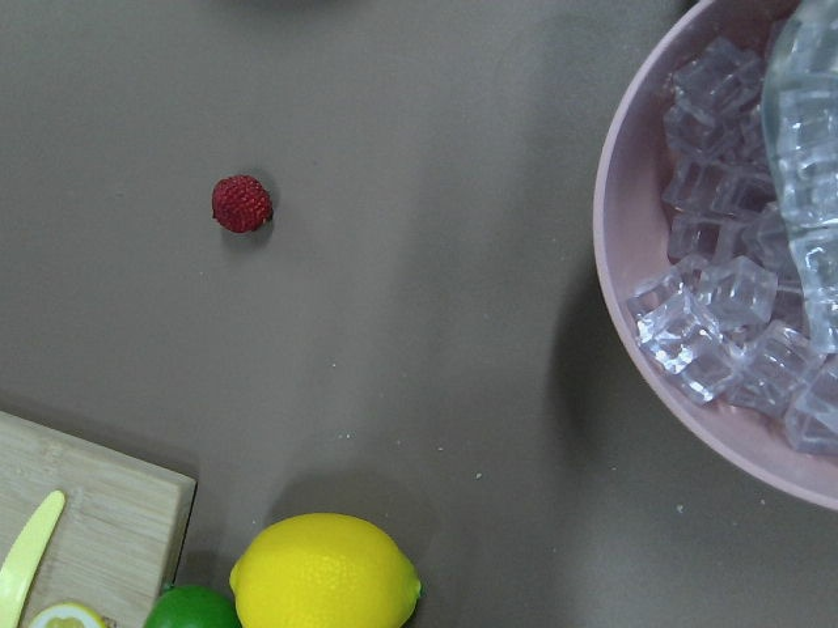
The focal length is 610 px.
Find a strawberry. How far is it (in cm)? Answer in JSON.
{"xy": [242, 204], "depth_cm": 32.3}
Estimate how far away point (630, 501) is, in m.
0.301
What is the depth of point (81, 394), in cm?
36.5
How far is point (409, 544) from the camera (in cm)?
32.2
